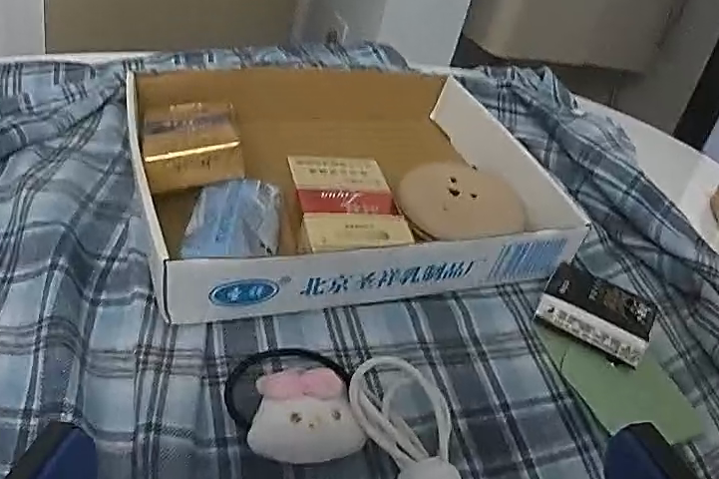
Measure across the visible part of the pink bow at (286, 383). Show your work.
True size ≈ 3.3 cm
Edges: (256, 383), (342, 383)
Size in the image = 342 − 256 = 86 px
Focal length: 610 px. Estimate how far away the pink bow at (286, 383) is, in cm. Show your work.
Distance from the camera = focal length × true size ÷ size in the image = 610 × 3.3 ÷ 86 = 23.4 cm
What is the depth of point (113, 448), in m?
0.215
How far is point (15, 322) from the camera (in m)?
0.248
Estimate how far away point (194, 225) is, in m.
0.295
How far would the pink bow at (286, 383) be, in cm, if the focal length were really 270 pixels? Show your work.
Distance from the camera = focal length × true size ÷ size in the image = 270 × 3.3 ÷ 86 = 10.4 cm
